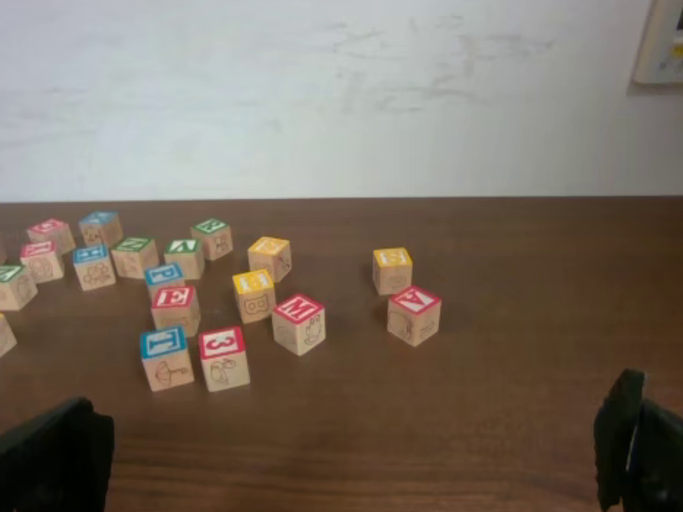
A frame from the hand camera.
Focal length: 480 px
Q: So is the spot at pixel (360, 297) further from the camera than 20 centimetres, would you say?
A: Yes.
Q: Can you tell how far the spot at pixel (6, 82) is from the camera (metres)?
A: Approximately 0.555 metres.
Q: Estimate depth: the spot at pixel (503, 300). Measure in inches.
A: Approximately 16.6 inches.
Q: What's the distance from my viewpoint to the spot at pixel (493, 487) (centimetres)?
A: Approximately 26.7 centimetres.
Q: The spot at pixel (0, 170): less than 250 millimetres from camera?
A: No.
